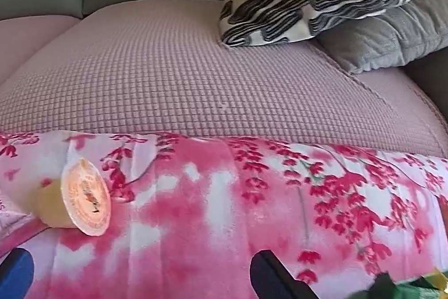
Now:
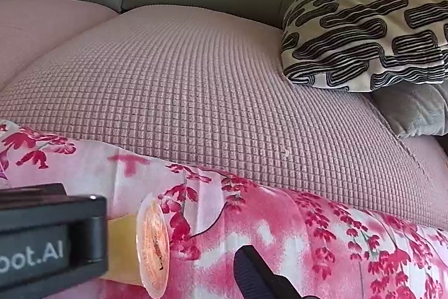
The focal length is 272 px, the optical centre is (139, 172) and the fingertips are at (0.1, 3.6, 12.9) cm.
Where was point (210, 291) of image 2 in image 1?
[144, 224]
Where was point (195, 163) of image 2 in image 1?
[138, 131]
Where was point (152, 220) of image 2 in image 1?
[81, 175]
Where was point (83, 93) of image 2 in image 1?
[46, 95]
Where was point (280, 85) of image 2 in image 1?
[217, 51]
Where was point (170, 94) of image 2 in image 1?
[116, 81]
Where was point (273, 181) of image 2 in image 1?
[214, 133]
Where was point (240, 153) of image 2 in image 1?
[179, 116]
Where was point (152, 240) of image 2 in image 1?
[81, 190]
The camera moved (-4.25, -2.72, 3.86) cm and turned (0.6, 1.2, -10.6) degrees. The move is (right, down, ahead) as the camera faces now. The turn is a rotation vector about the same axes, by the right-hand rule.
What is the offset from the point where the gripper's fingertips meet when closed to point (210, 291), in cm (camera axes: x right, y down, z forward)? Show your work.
In image 1: (144, 224)
Lens distortion: too large to triangulate
Depth by eye: about 12.4 cm
Right of the camera: about 3.5 cm
Down from the camera: about 6.0 cm
From the fingertips = (right, down, depth) - fingertips = (3.5, 6.0, 12.4) - (0.1, 3.6, 12.9) = (3.4, 2.4, -0.5) cm
Between the fingers? no
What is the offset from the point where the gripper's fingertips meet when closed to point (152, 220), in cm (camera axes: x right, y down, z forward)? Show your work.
In image 1: (81, 175)
Lens distortion: small
Without the rotation = (81, 175) rotated by (-0.6, -1.2, 10.6) degrees = (75, 167)
Parallax in x = 75 - 152 = -77 px
Pixels from centre = 75 - 139 = -64 px
Depth = (focal length * move right - pixels from centre * move ahead) / parallax = (272 * (-4.25) - (-64) * 3.86) / (-77) = (-1156 - (-247.04)) / (-77) = -908.96 / (-77) = 11.8 cm
Right of the camera = (x - centre x) * depth / focal length = (152 - 139) * 11.8 / 272 = 0.6 cm
Down from the camera = (y - centre y) * depth / focal length = (220 - 172) * 11.8 / 272 = 2.1 cm
From the fingertips = (right, down, depth) - fingertips = (0.6, 2.1, 11.8) - (0.1, 3.6, 12.9) = (0.5, -1.5, -1.1) cm
Between the fingers? maybe
